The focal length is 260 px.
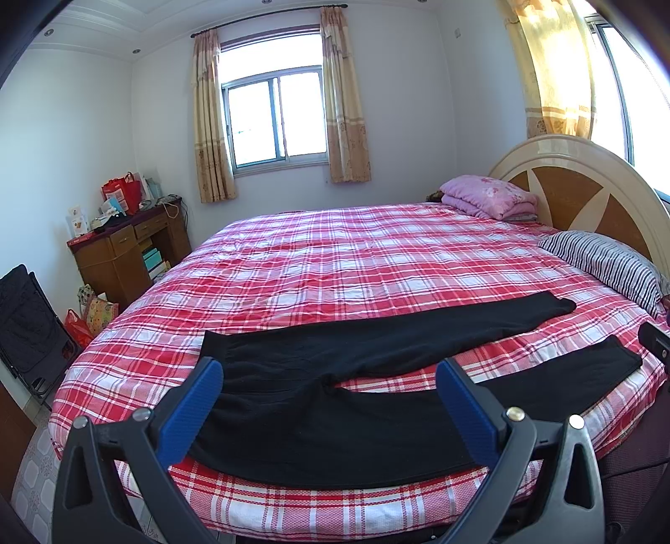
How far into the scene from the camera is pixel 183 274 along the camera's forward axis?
776 mm

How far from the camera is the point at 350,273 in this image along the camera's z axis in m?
0.716

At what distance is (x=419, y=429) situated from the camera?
11.03 inches

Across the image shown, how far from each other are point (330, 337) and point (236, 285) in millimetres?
373

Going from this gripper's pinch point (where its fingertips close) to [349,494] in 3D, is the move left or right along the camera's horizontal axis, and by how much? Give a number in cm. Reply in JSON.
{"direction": "right", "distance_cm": 2.7}

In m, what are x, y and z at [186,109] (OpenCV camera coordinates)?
(-1.424, -1.786, 1.847)

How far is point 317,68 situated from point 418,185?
151.2 cm

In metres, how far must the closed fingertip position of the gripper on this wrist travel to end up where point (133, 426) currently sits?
0.098

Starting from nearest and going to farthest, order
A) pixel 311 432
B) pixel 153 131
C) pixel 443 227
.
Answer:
1. pixel 311 432
2. pixel 443 227
3. pixel 153 131

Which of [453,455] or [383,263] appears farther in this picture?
[383,263]

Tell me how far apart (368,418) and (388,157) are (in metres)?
2.326

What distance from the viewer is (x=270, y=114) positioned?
2.030 metres

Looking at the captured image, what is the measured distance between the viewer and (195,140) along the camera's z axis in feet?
6.329

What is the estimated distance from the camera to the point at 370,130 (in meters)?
2.014

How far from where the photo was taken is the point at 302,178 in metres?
2.237

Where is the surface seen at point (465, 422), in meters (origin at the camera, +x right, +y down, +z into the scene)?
(0.054, 0.053, 0.079)

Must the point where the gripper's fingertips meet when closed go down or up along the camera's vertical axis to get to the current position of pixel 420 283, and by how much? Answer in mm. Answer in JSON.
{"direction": "up", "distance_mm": 39}

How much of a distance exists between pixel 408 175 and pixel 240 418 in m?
2.410

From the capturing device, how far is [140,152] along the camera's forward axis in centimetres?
198.1

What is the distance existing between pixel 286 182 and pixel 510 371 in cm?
233.2

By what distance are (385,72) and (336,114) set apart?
0.707 metres

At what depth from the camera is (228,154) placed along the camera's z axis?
2075mm

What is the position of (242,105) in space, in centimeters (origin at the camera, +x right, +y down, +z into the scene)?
(-83.2, -177.4, 197.1)

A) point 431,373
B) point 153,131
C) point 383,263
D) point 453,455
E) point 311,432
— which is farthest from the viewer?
point 153,131

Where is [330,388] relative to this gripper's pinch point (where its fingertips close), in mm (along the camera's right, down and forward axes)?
(5, 116, 222)

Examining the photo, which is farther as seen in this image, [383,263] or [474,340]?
[383,263]

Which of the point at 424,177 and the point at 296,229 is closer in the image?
the point at 296,229
